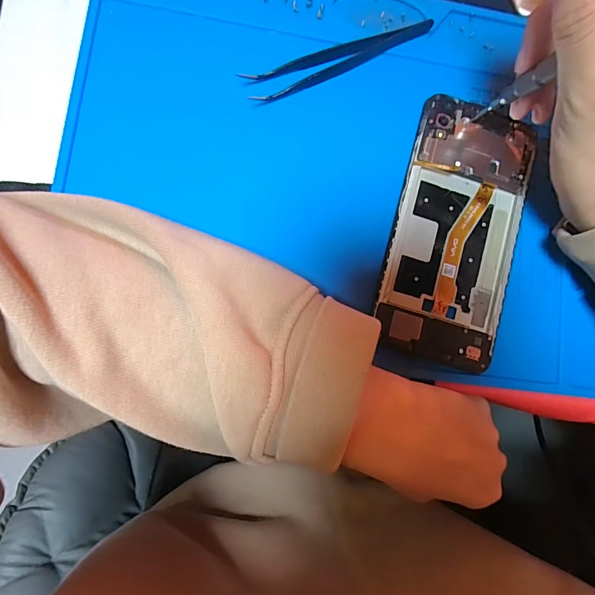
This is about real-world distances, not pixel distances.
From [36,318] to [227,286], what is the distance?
6.7cm

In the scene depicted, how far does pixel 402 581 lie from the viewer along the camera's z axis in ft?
0.929

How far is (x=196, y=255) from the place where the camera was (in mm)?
154

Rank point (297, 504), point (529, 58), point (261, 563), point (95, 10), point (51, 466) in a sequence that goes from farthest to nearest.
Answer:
point (51, 466), point (297, 504), point (261, 563), point (95, 10), point (529, 58)

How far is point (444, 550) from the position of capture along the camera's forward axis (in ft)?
0.941

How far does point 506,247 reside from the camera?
21.8 cm

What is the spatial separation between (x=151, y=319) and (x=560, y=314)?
8.75 inches

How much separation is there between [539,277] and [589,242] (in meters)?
0.039

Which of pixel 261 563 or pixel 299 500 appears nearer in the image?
pixel 261 563

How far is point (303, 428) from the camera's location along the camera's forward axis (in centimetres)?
15.5

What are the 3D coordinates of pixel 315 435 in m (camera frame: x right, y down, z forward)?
(0.008, 0.057, 0.155)

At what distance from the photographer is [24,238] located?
14.3 cm

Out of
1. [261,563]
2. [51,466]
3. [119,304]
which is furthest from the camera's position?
[51,466]

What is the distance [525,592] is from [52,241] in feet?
1.103

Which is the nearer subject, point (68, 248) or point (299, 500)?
point (68, 248)

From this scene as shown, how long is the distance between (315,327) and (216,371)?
0.146 ft

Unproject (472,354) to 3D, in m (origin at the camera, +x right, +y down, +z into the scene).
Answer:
(0.095, 0.031, 0.205)

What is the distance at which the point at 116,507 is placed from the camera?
0.444m

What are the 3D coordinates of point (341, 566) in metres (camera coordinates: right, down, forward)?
(0.035, 0.215, 0.303)

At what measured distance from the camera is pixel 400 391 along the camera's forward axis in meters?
0.177

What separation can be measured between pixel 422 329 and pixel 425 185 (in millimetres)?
83

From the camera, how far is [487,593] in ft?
0.836

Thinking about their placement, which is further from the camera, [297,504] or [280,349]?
[297,504]
